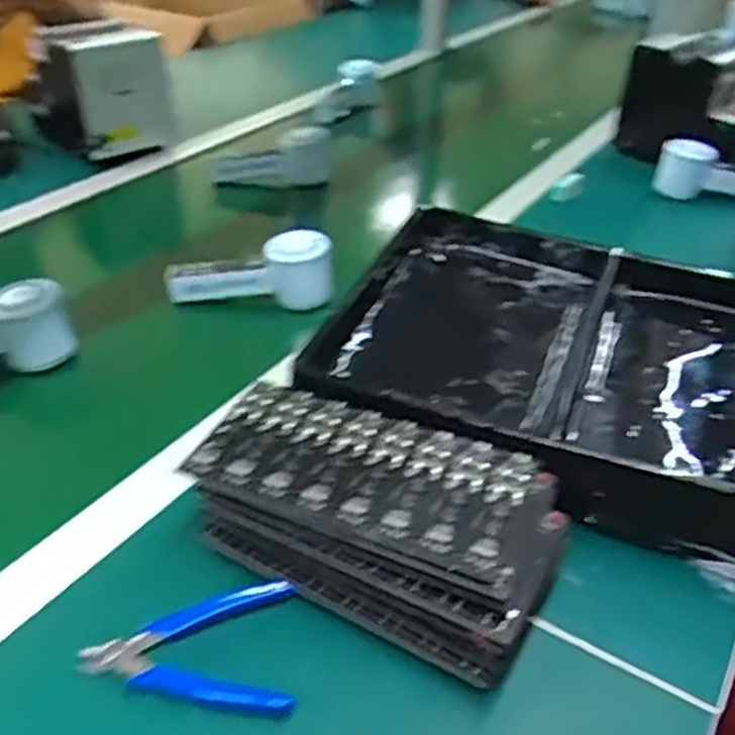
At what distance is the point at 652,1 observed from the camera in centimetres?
193.2

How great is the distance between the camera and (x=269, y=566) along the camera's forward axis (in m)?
0.464

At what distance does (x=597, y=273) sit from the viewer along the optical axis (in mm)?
686

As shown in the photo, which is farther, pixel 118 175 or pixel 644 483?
pixel 118 175

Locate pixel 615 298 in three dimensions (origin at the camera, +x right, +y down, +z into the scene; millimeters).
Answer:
(221, -62, 685)

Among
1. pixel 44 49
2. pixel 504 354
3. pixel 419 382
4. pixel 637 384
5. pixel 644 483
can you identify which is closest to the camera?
pixel 644 483

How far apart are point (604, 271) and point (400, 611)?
393 mm

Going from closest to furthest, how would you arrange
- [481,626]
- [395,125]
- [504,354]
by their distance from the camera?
[481,626], [504,354], [395,125]

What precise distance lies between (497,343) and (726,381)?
7.07 inches

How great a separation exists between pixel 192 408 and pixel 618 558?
1.862 feet

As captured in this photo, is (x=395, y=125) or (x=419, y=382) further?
(x=395, y=125)

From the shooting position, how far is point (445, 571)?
408 mm

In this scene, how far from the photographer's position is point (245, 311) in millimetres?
780

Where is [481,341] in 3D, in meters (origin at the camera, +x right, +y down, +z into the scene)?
(0.098, -0.022, 0.663)

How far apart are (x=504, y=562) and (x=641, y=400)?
0.678 feet

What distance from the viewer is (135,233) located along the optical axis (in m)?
1.054

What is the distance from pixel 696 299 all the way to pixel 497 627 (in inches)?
15.05

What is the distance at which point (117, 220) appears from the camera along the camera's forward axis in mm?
1039

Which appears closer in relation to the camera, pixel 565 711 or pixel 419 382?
pixel 565 711

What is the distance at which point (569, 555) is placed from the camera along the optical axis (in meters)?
0.472

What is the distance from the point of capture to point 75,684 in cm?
41.1

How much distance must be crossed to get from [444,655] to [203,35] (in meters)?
1.633

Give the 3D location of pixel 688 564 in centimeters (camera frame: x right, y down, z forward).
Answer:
(20.1, 12.4, 48.1)
